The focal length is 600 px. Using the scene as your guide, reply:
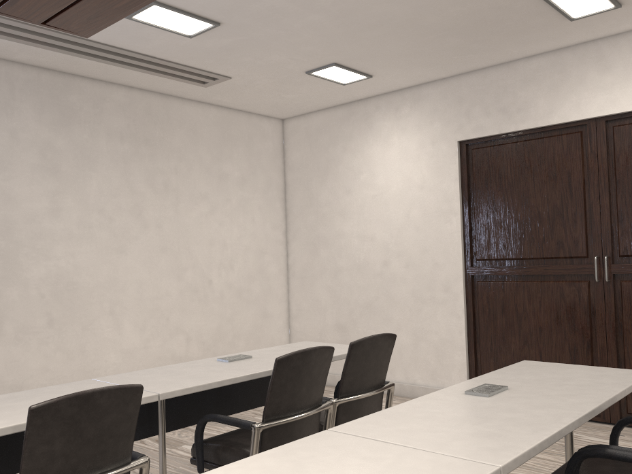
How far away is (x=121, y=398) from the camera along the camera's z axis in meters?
1.95

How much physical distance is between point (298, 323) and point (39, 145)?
3225 mm

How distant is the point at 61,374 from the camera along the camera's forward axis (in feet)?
15.8

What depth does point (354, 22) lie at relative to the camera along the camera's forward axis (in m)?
4.11

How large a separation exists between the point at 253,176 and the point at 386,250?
1675 mm

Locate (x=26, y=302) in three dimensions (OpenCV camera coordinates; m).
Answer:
(-2.23, 0.51, 4.64)

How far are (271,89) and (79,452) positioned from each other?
430cm

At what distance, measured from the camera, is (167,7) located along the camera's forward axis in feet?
12.3

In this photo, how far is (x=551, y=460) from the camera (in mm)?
3825

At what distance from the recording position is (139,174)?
5440mm

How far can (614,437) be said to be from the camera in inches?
97.2

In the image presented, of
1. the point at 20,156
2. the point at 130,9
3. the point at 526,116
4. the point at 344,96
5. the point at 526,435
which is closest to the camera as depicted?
the point at 526,435

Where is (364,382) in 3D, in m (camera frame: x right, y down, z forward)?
(0.25, 0.73, 3.02)

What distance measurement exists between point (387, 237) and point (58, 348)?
10.1ft

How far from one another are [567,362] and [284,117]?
152 inches

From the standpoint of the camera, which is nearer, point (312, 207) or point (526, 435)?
point (526, 435)

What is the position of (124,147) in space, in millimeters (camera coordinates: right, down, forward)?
(-1696, -788, 5338)

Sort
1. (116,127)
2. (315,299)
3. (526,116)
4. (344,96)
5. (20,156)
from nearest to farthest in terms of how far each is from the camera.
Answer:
(20,156) → (526,116) → (116,127) → (344,96) → (315,299)

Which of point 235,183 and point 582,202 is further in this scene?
point 235,183

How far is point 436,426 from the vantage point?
73.9 inches

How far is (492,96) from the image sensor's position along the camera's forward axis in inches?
203

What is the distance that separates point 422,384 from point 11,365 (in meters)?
3.48

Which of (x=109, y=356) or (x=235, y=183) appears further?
(x=235, y=183)
